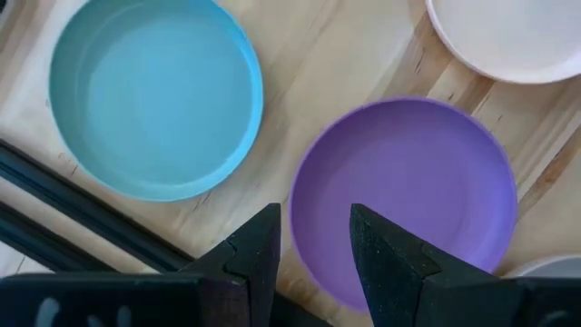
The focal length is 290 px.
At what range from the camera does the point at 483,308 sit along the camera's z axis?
0.04m

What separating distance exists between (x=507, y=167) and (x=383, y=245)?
0.778 ft

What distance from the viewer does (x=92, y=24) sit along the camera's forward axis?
0.25 meters

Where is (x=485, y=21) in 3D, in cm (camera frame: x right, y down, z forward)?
(16.9, -12.7, 25.5)

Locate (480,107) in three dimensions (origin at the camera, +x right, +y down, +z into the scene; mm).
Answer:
(172, -53, 267)

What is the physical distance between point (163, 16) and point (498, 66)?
29.7 cm

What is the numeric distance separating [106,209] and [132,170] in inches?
1.81

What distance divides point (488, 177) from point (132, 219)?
13.21 inches

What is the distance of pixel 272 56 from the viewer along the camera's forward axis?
0.26 metres

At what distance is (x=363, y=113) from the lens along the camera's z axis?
0.25 metres

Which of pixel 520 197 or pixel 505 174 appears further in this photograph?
pixel 520 197

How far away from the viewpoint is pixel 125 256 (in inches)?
11.17

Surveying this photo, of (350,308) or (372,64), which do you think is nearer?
(372,64)

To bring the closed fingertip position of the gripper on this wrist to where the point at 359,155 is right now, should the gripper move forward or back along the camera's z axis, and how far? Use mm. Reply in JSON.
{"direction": "forward", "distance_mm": 161}

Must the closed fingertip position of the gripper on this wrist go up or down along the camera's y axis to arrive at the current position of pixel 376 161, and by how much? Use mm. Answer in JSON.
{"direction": "up", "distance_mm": 24}

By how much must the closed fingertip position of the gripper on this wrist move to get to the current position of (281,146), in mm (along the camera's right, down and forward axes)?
(-20, -37, 164)

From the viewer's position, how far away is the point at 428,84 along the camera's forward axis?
265mm

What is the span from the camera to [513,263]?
285 millimetres

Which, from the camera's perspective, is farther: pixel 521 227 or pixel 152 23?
pixel 521 227

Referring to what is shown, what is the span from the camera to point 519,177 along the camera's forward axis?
0.27 m

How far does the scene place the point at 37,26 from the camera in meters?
0.26

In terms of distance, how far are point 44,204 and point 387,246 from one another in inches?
13.17

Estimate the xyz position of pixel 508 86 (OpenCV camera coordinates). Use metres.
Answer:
(0.196, -0.072, 0.264)

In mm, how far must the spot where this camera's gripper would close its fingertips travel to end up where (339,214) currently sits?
173

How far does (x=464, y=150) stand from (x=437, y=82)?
6.6 centimetres
